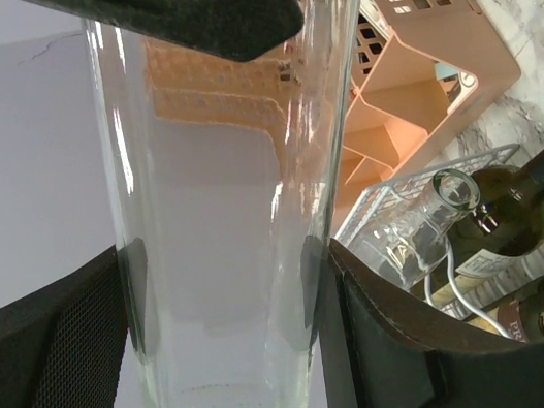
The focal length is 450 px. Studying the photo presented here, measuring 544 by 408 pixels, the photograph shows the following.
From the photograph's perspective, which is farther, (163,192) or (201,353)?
(201,353)

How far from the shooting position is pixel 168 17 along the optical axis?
65 mm

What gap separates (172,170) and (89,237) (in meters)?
0.571

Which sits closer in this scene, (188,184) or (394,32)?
(188,184)

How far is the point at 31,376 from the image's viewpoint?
0.236 ft

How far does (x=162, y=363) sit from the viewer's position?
118 millimetres

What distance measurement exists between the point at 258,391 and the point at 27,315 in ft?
0.229

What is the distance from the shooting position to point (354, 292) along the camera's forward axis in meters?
0.102

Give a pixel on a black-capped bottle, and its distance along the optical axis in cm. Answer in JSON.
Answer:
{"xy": [529, 188], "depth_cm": 31.8}

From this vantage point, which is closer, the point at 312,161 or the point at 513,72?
the point at 312,161

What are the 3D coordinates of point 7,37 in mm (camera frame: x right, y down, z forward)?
(-418, -263, 674)

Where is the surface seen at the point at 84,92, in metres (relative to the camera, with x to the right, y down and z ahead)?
(-0.296, -0.175, 0.682)

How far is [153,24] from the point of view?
0.216 ft

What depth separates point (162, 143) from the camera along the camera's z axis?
0.292 feet

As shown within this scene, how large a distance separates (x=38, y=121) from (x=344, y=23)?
2.225ft

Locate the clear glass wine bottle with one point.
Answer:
[219, 198]

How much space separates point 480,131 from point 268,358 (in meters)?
0.373

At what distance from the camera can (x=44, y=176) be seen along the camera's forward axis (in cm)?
62.7

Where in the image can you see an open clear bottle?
[425, 224]

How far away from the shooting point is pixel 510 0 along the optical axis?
0.356 meters
